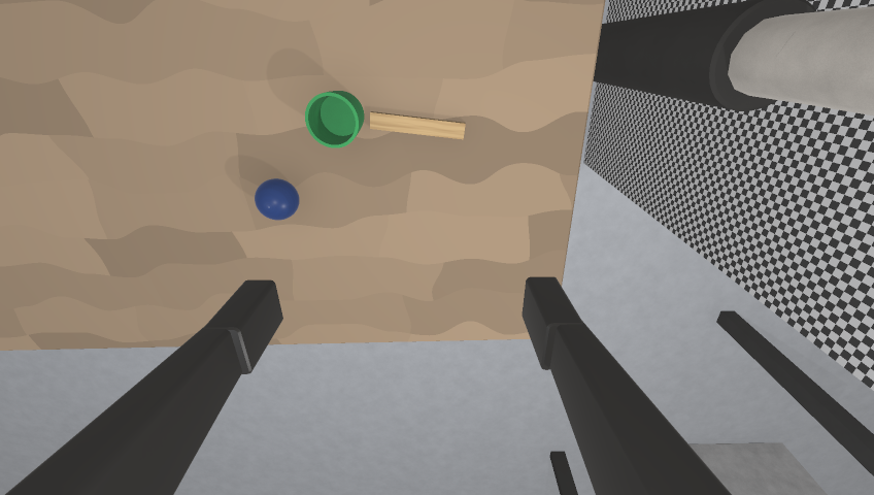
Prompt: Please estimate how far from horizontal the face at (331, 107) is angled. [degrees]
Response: 0

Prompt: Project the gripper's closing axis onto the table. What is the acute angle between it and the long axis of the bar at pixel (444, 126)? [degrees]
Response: 7

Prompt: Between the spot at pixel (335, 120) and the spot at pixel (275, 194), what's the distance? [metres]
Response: 0.093

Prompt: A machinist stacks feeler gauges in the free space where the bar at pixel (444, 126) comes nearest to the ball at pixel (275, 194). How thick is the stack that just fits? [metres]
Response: 0.100

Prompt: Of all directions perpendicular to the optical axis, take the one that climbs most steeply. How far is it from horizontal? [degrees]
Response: 28

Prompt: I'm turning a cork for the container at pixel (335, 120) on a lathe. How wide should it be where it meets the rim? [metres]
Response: 0.042

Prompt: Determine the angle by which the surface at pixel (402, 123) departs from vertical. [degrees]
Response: 90

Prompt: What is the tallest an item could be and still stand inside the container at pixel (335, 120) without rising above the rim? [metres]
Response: 0.032

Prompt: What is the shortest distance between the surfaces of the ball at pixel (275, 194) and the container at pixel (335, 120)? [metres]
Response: 0.064

